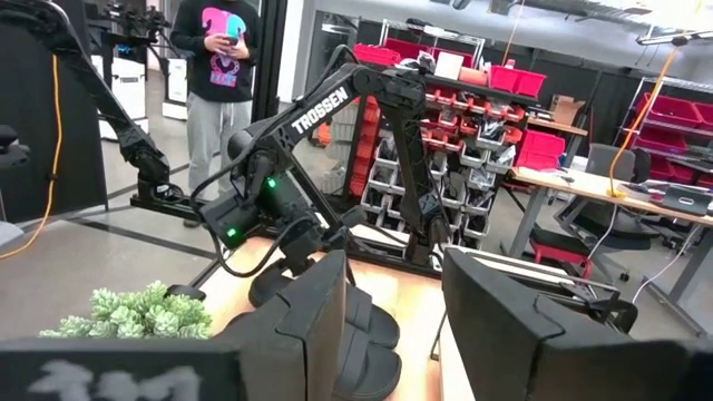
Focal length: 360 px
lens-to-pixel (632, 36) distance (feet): 11.7
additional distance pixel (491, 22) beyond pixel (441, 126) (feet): 5.2
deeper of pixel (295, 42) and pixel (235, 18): pixel (295, 42)
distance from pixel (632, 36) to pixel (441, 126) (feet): 9.6
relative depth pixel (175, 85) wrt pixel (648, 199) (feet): 6.6
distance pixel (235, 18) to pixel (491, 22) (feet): 9.8
